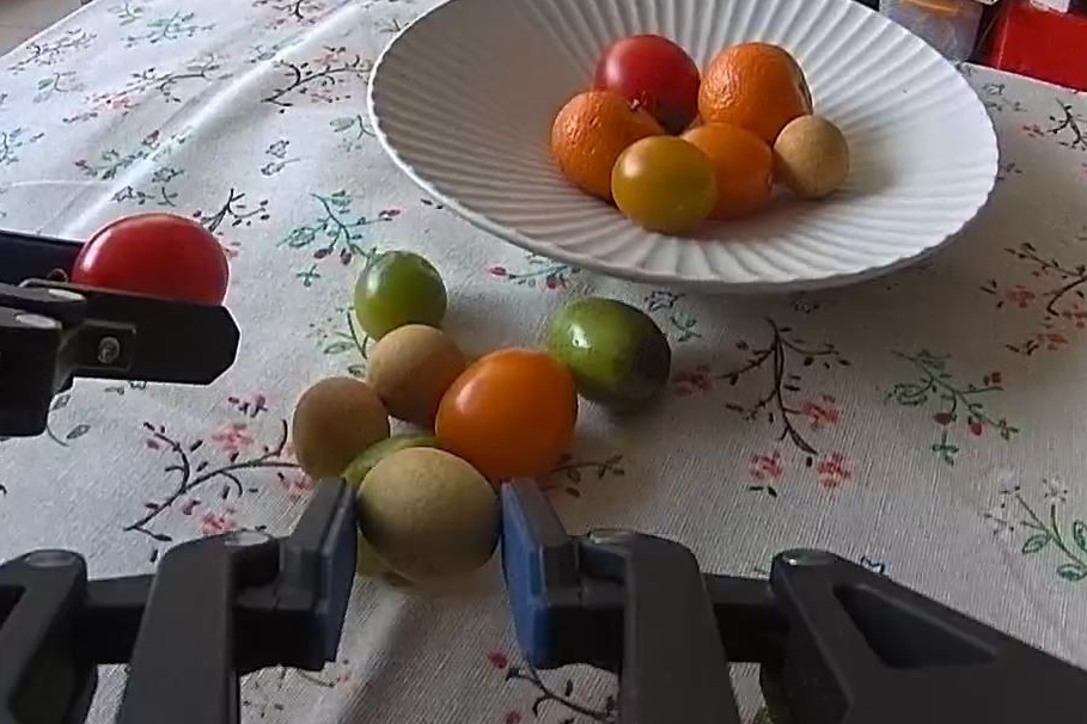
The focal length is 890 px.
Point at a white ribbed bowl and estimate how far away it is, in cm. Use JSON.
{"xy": [469, 89], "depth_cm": 30.7}
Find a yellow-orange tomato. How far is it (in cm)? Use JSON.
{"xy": [508, 412], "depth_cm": 20.2}
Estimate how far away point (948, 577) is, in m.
0.170
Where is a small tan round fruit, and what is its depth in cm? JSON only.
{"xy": [814, 159], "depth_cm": 25.3}
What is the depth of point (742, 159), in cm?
26.0
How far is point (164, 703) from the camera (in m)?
0.062
